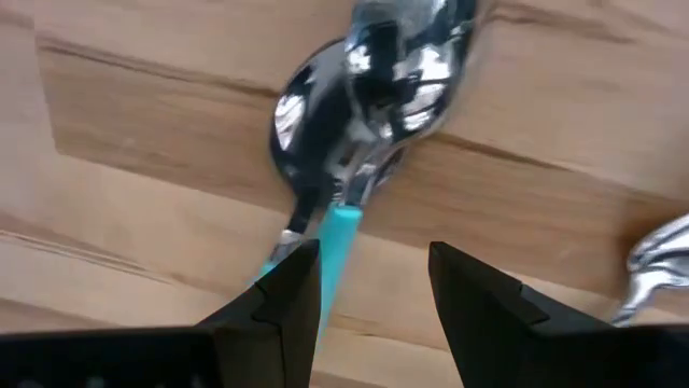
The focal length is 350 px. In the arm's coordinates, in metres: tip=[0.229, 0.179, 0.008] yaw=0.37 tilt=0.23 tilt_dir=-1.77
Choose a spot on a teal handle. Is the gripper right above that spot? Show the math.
Teal handle: at (338, 226)
Where the gripper would land: (387, 220)
Offset right in the picture ≈ -0.017 m
Offset up in the picture ≈ 0.001 m
Picture right, in the arm's axes = (cos(yaw), sin(yaw)) = (cos(0.37), sin(0.37)) = (0.932, 0.362)
Picture up, in the arm's axes = (-sin(yaw), cos(yaw)) = (-0.362, 0.932)
Move = offset right × picture right + offset up × picture up = -0.017 × (0.932, 0.362) + 0.001 × (-0.362, 0.932) = (-0.016, -0.005) m
Goal = tip + move = (0.229, 0.179) + (-0.016, -0.005) = (0.213, 0.174) m
Length of the move = √((-0.016)² + (-0.005)²) = 0.017 m
Lined up (within 0.02 m)? 0.017 < 0.02, so yes
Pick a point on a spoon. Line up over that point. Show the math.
Spoon: at (659, 257)
Where the gripper would land: (387, 220)
Offset right in the picture ≈ 0.093 m
Offset up in the picture ≈ -0.006 m
Picture right, in the arm's axes = (cos(yaw), sin(yaw)) = (cos(0.37), sin(0.37)) = (0.932, 0.362)
Picture up, in the arm's axes = (-sin(yaw), cos(yaw)) = (-0.362, 0.932)
Move = offset right × picture right + offset up × picture up = 0.093 × (0.932, 0.362) + (-0.006) × (-0.362, 0.932) = (0.089, 0.028) m
Goal = tip + move = (0.229, 0.179) + (0.089, 0.028) = (0.318, 0.207) m
Length of the move = √(0.089² + 0.028²) = 0.093 m
Lined up before moving (within 0.02 m)? 0.093 ≥ 0.02, so no
